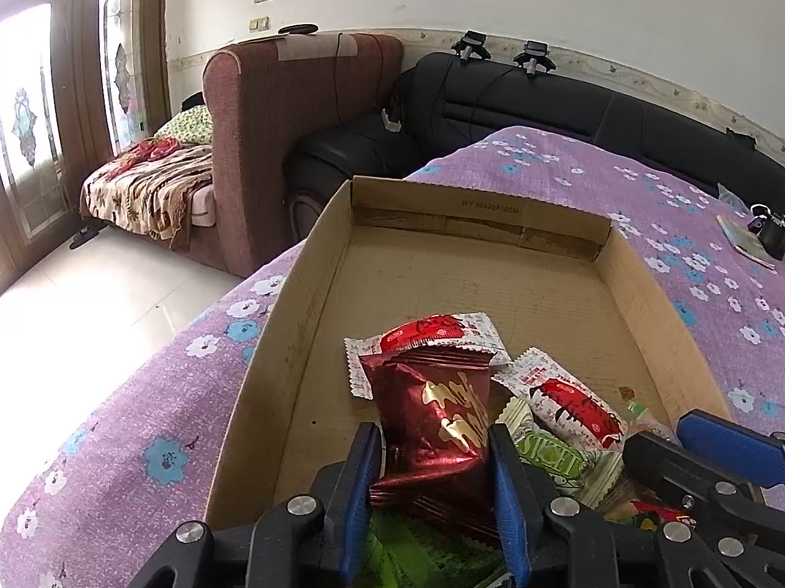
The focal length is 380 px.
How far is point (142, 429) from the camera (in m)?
0.133
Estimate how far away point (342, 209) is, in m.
0.236
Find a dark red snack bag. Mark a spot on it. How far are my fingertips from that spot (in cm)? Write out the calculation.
Where the fingertips would meet: pixel (430, 433), depth: about 13.1 cm
Dark red snack bag: pixel (431, 394), depth: about 10.8 cm
Forward = object depth - fingertip depth = 10.8 - 13.1 = -2.3 cm
Right of the fingertips: about 0.0 cm
Down from the fingertips: about -1.7 cm
Distance = sqrt(forward^2 + right^2 + down^2) = sqrt((-2.3)^2 + 0.0^2 + (-1.7)^2) = 2.9 cm
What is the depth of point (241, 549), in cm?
6.5
